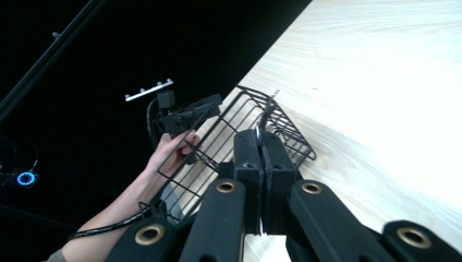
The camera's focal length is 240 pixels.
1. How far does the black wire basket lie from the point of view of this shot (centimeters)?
Estimated at 53.1 centimetres.
